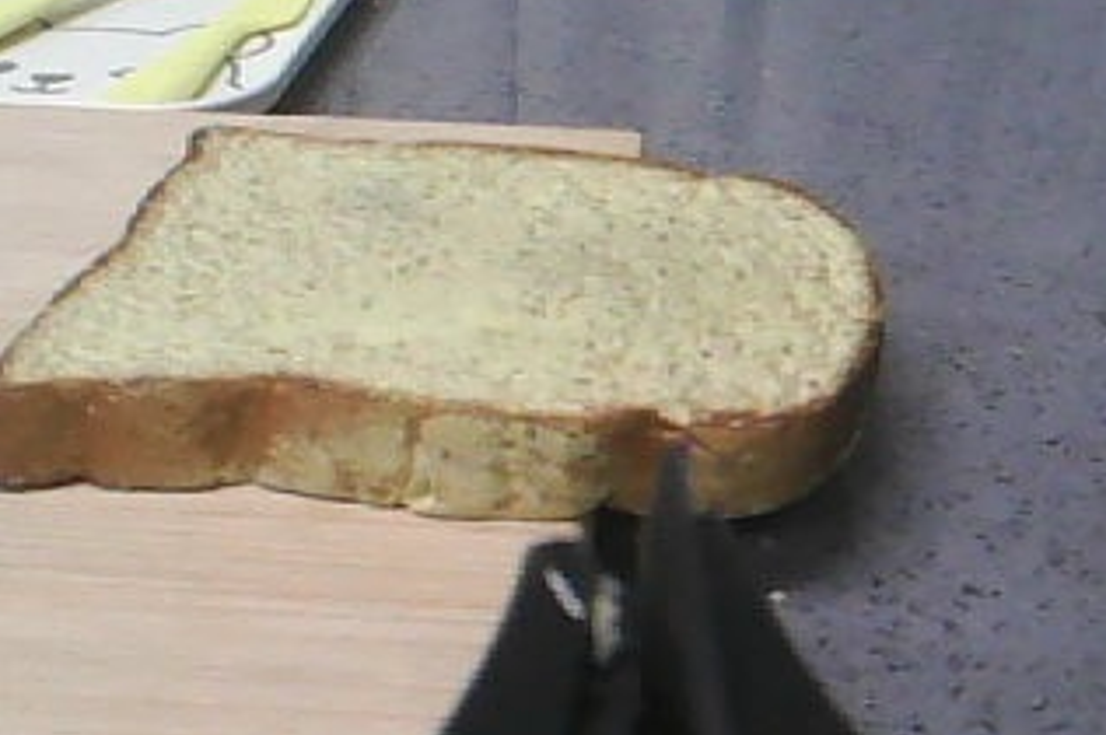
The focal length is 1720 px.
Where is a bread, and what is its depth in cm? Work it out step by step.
Pixel: (421, 323)
Edges: (49, 303), (877, 354)
Size in pixels = √((877 - 49)² + (354 - 303)²) = 830 px
Physical size ≈ 14.1 cm
Depth = focal length × physical size / size in pixels = 1720 × 14.1 / 830 = 29.2 cm
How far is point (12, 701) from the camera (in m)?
0.228
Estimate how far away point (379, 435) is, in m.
0.269
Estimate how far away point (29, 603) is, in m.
0.248
